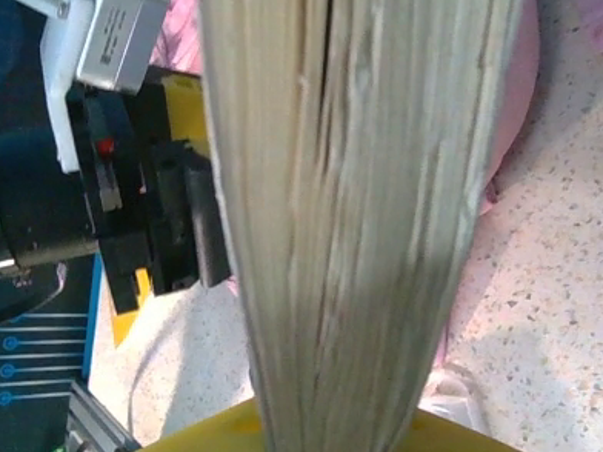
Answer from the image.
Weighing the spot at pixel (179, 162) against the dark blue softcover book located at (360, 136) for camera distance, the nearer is the dark blue softcover book located at (360, 136).
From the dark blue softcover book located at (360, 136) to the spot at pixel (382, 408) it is 0.028 m.
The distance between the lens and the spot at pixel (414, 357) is 0.062 m.
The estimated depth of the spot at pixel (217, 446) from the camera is 0.074 m.
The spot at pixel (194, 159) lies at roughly 0.229 m from the camera.
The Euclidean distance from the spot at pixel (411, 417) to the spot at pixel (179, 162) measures 0.177 m.
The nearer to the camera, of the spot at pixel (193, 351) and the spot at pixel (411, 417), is the spot at pixel (411, 417).
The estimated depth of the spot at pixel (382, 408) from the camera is 0.063 m.
